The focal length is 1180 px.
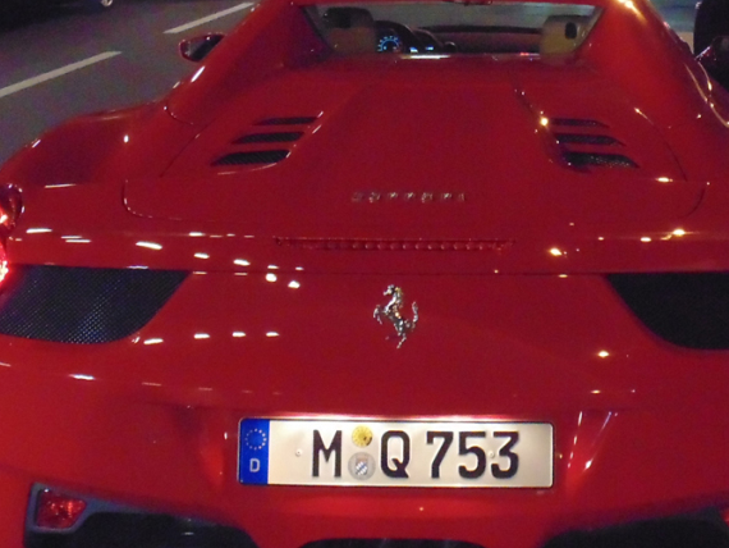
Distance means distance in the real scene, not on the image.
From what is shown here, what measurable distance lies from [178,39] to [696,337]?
10402 mm

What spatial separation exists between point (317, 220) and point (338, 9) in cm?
151

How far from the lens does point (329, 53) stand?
3.34 meters

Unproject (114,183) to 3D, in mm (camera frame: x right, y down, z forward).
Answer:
(-483, -179, 2349)

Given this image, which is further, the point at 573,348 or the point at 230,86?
the point at 230,86

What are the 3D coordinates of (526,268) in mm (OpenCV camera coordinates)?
(275, -10, 1990)

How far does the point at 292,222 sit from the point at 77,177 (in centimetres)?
55

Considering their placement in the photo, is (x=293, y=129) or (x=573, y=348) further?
(x=293, y=129)

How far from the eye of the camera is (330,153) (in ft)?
7.87

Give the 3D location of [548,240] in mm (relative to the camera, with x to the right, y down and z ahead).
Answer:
(318, -58, 2020)

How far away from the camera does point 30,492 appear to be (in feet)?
7.33

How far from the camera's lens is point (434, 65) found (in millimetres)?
2913

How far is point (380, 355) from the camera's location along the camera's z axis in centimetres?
198

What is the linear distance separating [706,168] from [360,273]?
778 mm

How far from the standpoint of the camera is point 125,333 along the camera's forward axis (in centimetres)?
211

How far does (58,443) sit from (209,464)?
0.28 m

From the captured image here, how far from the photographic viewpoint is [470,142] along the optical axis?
239 centimetres

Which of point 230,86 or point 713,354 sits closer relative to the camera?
point 713,354

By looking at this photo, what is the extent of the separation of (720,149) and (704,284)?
0.52m

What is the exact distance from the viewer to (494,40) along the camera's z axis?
163 inches

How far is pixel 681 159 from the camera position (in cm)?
235
